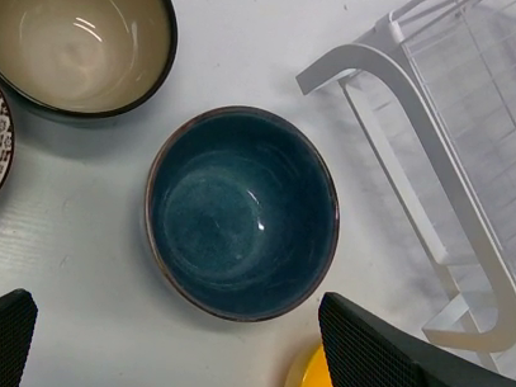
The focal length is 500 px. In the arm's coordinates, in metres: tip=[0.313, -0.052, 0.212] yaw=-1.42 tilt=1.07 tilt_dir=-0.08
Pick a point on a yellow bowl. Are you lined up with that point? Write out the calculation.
Yellow bowl: at (313, 378)
Where the gripper would land if lowered straight down: (71, 307)
Gap right in the picture ~ 0.176 m
Gap up in the picture ~ -0.052 m
Picture right, in the arm's axes = (cos(yaw), sin(yaw)) = (cos(-1.42), sin(-1.42)) = (0.150, -0.989)
Picture up, in the arm's axes = (-sin(yaw), cos(yaw)) = (0.989, 0.150)
Move = gap right * picture right + gap up * picture up = 0.176 * (0.150, -0.989) + (-0.052) * (0.989, 0.150) = (-0.025, -0.182) m
New position = tip + move = (0.313, -0.052) + (-0.025, -0.182) = (0.288, -0.234) m
Distance to move = sqrt((-0.025)**2 + (-0.182)**2) = 0.184 m
Lined up (within 0.02 m)? 0.184 >= 0.02, so no
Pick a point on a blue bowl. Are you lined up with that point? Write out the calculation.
Blue bowl: at (242, 218)
Where the gripper would land if lowered straight down: (71, 307)
Gap right in the picture ~ 0.124 m
Gap up in the picture ~ 0.068 m
Picture right, in the arm's axes = (cos(yaw), sin(yaw)) = (cos(-1.42), sin(-1.42)) = (0.150, -0.989)
Picture up, in the arm's axes = (-sin(yaw), cos(yaw)) = (0.989, 0.150)
Move = gap right * picture right + gap up * picture up = 0.124 * (0.150, -0.989) + 0.068 * (0.989, 0.150) = (0.086, -0.112) m
New position = tip + move = (0.313, -0.052) + (0.086, -0.112) = (0.399, -0.164) m
Distance to move = sqrt(0.086**2 + (-0.112)**2) = 0.141 m
Lined up (within 0.02 m)? 0.141 >= 0.02, so no
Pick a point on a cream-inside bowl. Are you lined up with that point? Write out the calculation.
Cream-inside bowl: at (71, 13)
Where the gripper would land if lowered straight down: (71, 307)
Gap right in the picture ~ -0.014 m
Gap up in the picture ~ 0.196 m
Picture right, in the arm's axes = (cos(yaw), sin(yaw)) = (cos(-1.42), sin(-1.42)) = (0.150, -0.989)
Picture up, in the arm's axes = (-sin(yaw), cos(yaw)) = (0.989, 0.150)
Move = gap right * picture right + gap up * picture up = -0.014 * (0.150, -0.989) + 0.196 * (0.989, 0.150) = (0.192, 0.043) m
New position = tip + move = (0.313, -0.052) + (0.192, 0.043) = (0.505, -0.009) m
Distance to move = sqrt(0.192**2 + 0.043**2) = 0.197 m
Lined up (within 0.02 m)? 0.197 >= 0.02, so no
